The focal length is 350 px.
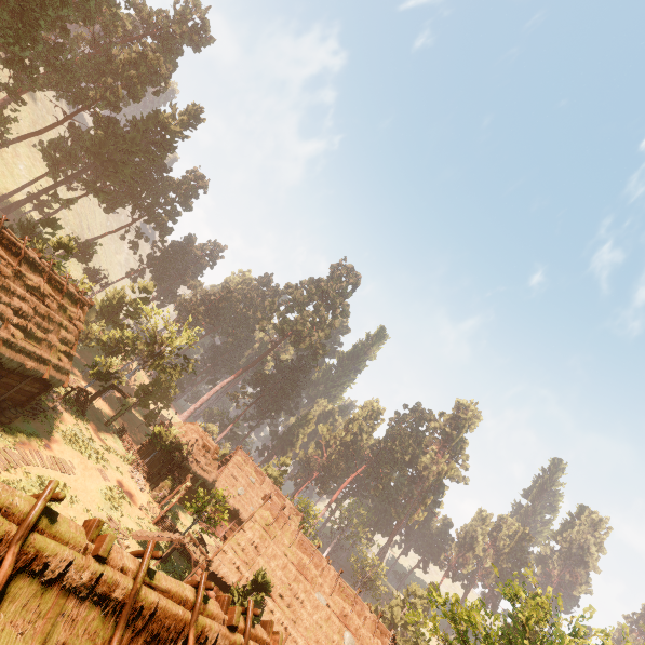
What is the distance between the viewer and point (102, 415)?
37369 millimetres

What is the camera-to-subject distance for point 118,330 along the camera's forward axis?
45635 mm

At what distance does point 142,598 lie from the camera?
609cm

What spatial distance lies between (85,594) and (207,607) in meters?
3.01

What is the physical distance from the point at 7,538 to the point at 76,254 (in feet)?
198

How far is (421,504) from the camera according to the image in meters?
78.7

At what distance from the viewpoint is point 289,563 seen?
77.8ft

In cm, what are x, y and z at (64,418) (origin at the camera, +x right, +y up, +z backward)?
(-2082, -773, -2744)

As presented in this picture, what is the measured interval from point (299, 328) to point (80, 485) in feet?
176

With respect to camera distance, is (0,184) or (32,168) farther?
(32,168)

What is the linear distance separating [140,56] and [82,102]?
36.5 feet

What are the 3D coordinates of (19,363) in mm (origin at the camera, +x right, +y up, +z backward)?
(-17247, -2335, -19320)

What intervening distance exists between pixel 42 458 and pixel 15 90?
1621 inches

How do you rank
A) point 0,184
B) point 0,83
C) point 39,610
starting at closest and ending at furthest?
point 39,610
point 0,83
point 0,184

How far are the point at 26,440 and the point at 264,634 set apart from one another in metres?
21.2

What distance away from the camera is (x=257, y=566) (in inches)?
887

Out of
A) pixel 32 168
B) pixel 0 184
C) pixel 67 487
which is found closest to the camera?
pixel 67 487

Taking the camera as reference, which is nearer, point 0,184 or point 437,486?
point 0,184

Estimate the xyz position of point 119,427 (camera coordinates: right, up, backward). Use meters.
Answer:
(-22.97, -11.81, -38.60)

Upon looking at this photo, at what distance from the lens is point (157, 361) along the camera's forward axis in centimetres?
4289

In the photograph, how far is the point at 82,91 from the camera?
42670 millimetres

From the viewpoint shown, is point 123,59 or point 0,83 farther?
point 123,59

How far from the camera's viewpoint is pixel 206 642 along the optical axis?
7.11 meters
